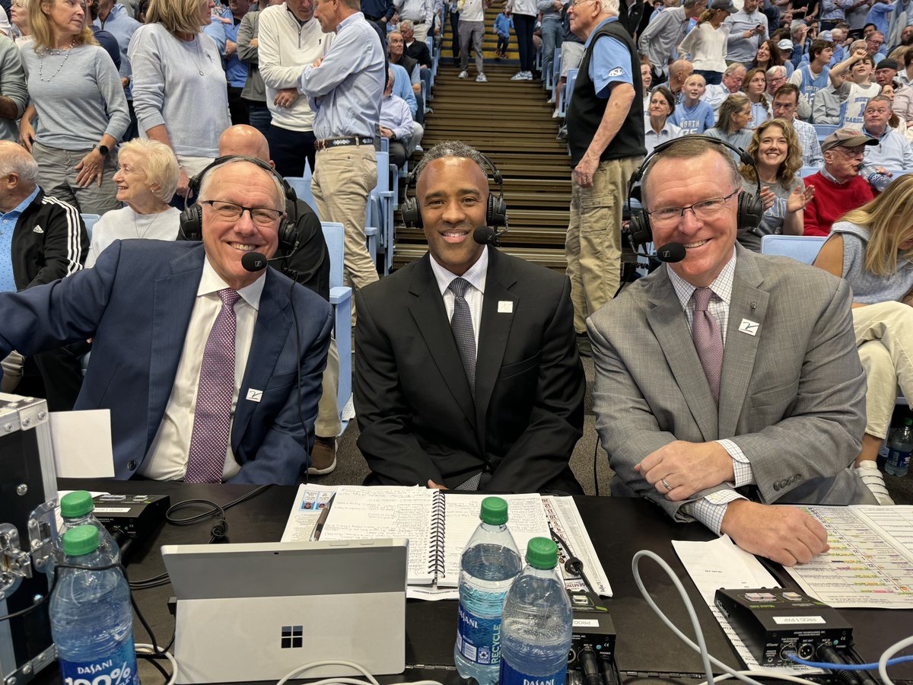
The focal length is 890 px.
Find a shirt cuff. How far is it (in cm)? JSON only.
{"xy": [711, 508], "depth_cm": 129.8}
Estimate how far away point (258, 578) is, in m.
0.99
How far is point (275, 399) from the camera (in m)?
1.64
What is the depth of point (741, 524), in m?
1.26
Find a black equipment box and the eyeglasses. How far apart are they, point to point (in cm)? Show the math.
Black equipment box: at (782, 624), depth ~ 103.9 cm
Eyeglasses: at (698, 209), depth ~ 153.6 cm
Gap in the image plane ~ 56.2 cm
Depth gap = 153.6 - 103.9 = 49.7 cm
Distance = sqrt(gap in the image plane**2 + depth gap**2) = sqrt(56.2**2 + 49.7**2) = 75.0 cm
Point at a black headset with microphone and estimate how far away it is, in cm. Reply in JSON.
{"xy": [745, 200], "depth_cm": 164.1}
